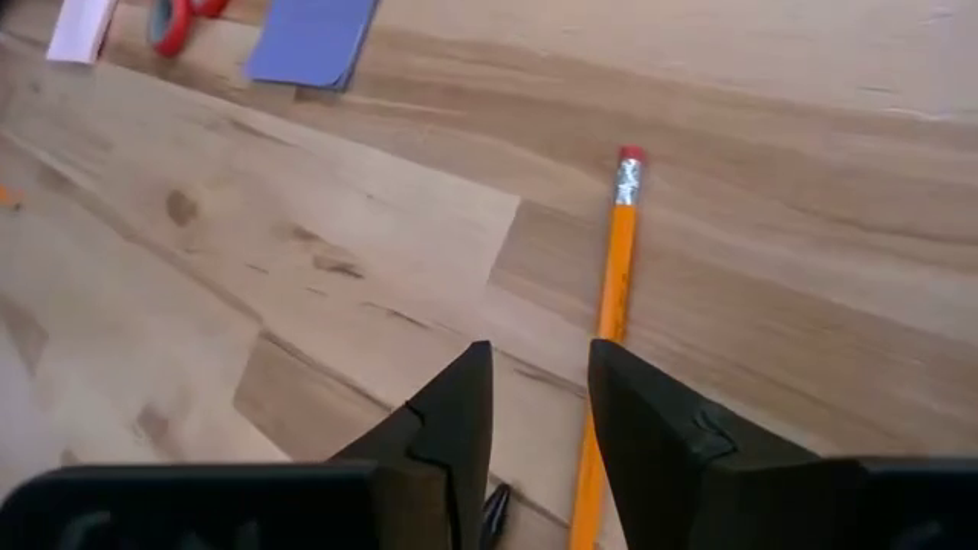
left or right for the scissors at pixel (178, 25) left
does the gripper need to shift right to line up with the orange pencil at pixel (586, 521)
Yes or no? yes
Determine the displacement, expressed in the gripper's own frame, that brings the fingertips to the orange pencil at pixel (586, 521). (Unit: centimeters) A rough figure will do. right: 1 centimeter, then down: 6 centimeters, then forward: 1 centimeter
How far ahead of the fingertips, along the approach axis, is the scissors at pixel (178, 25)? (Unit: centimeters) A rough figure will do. 24 centimeters
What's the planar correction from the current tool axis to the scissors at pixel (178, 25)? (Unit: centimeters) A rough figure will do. left: 21 centimeters, then up: 9 centimeters
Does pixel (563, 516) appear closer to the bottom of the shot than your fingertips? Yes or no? yes
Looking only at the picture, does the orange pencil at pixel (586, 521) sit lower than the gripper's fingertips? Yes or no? yes
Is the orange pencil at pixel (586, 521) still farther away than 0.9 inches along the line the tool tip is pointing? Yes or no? no
